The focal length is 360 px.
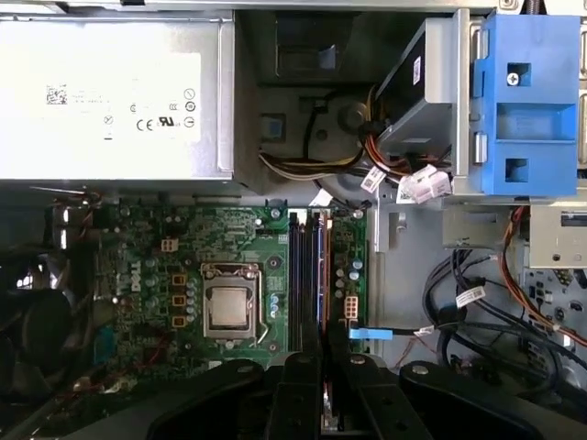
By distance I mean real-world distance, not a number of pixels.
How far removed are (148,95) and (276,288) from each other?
0.196 m

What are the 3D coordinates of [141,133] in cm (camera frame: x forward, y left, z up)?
(17.4, 7.4, 4.4)

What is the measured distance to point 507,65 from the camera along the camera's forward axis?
0.162 meters

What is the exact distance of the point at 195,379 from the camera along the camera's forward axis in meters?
0.102

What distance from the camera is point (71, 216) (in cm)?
28.6

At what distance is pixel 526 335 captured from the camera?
0.981ft

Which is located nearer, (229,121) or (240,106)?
(229,121)

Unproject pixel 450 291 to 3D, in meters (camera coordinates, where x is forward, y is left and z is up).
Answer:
(0.337, -0.146, -0.063)

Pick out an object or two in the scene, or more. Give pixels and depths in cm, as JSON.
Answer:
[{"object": "ram", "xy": [326, 275], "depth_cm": 30.4}]

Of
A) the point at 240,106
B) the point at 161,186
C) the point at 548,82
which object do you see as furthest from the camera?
the point at 161,186

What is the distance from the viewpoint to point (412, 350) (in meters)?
0.336

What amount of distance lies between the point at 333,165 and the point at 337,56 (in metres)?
0.147

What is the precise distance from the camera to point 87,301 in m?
0.265

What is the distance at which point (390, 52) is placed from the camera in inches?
9.06

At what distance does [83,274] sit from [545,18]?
1.017 ft

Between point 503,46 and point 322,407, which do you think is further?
point 503,46

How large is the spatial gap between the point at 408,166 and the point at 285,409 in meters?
0.253

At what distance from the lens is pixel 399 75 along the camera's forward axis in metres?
0.218
